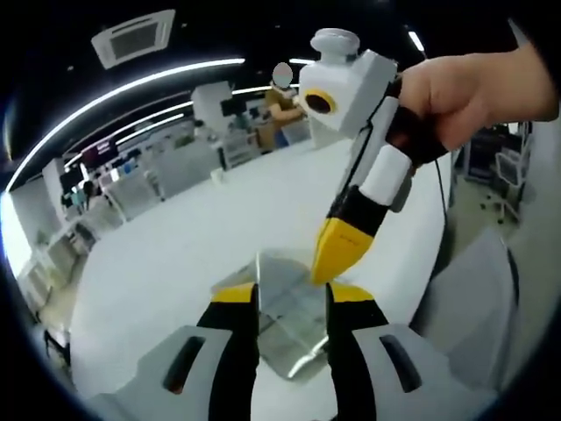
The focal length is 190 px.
1. Under 90 centimetres from the camera, the spot at (286, 256)?
Yep
2. Under 7 centimetres from the camera, the spot at (356, 115)?
Nope
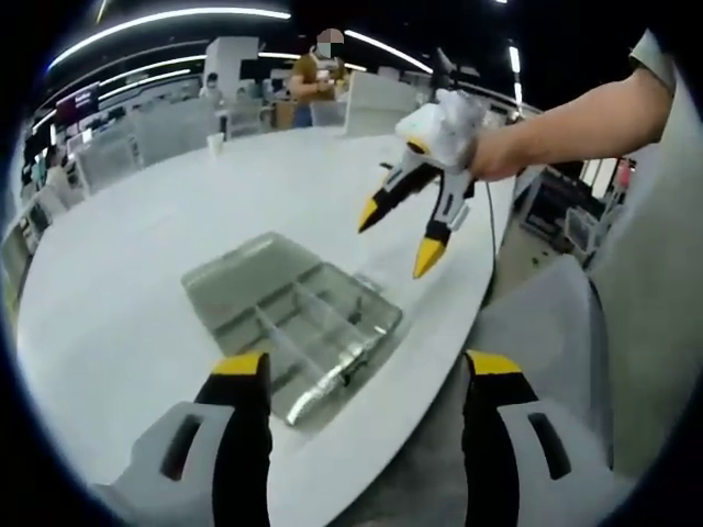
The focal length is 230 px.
3. Under 70 centimetres from the camera, the spot at (173, 200)?
Yep
4. Under 20 centimetres from the camera, the spot at (164, 220)?
Nope
